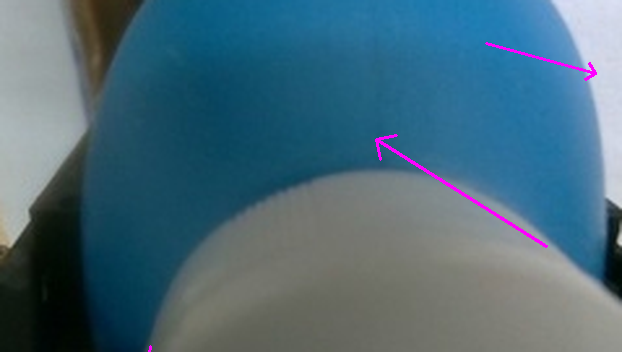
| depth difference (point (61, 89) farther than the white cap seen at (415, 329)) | 25.0 cm |
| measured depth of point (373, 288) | 5.3 cm |
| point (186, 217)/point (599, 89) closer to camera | point (186, 217) |
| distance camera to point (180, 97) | 7.4 cm |
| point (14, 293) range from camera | 7.2 cm |
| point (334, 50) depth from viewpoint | 7.2 cm |
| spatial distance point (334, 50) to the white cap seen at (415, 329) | 3.6 cm |
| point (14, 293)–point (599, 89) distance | 33.3 cm |
